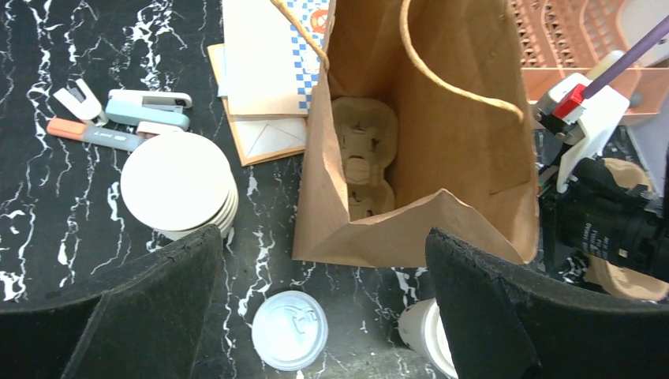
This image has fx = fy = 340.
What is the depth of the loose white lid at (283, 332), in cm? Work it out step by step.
Actual span ~ 9.3 cm
Endpoints: (252, 343), (326, 318)
Span in pixels = sqrt((326 - 252)**2 + (343 - 318)**2) = 78 px
Depth = focal length * actual span / span in pixels = 340 * 9.3 / 78 = 40.5 cm
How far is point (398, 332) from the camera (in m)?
0.458
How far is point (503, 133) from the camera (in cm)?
22.7
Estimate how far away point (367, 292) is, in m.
0.466
